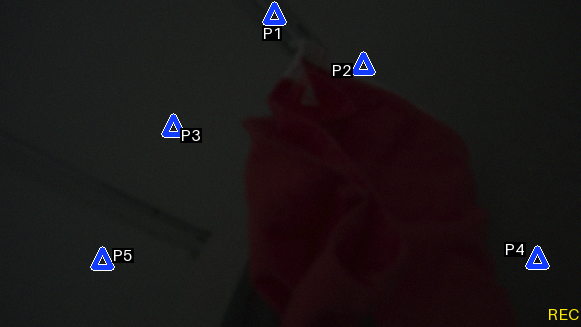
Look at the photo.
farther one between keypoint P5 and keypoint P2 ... keypoint P5
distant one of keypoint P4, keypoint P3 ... keypoint P3
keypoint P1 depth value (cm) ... 50
